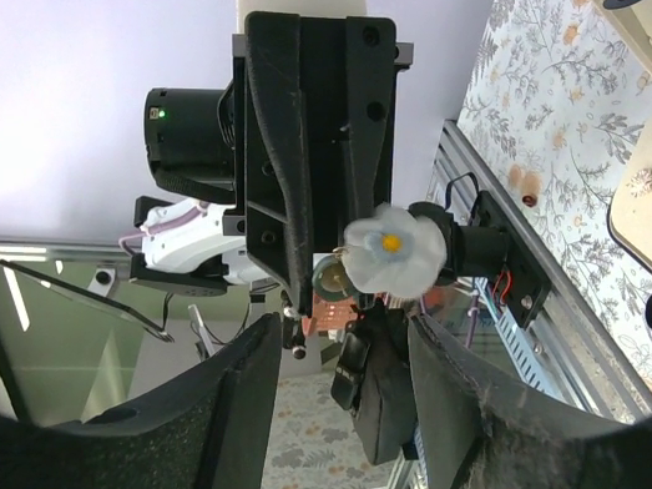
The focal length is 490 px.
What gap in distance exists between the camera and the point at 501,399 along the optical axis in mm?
76

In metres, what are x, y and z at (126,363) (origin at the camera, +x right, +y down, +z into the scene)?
(-1.260, 0.754, 3.113)

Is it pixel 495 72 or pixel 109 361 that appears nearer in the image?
pixel 495 72

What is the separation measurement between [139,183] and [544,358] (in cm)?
66.5

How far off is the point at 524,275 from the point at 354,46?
41.2 centimetres

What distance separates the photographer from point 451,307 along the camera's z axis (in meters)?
0.744

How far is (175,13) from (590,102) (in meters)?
0.544

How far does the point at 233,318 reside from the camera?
0.956 meters

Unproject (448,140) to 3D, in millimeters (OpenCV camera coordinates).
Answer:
(200, -170, 792)

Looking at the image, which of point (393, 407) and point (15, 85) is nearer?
point (15, 85)

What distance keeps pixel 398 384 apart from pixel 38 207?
687 millimetres

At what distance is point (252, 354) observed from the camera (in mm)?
103

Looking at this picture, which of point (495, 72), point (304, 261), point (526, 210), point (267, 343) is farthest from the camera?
point (495, 72)

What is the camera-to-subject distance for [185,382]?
3.50 inches

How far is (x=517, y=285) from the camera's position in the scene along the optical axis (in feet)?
1.781

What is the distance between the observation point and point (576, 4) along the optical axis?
1.561 feet

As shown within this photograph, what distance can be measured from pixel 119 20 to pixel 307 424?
7.284ft

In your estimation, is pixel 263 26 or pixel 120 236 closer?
pixel 263 26

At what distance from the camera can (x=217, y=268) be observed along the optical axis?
55.1 centimetres

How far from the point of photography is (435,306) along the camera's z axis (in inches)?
31.62

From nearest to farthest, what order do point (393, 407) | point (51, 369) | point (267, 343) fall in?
point (267, 343) < point (393, 407) < point (51, 369)

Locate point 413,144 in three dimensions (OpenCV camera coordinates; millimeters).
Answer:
(150, -172, 836)

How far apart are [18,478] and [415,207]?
0.527m
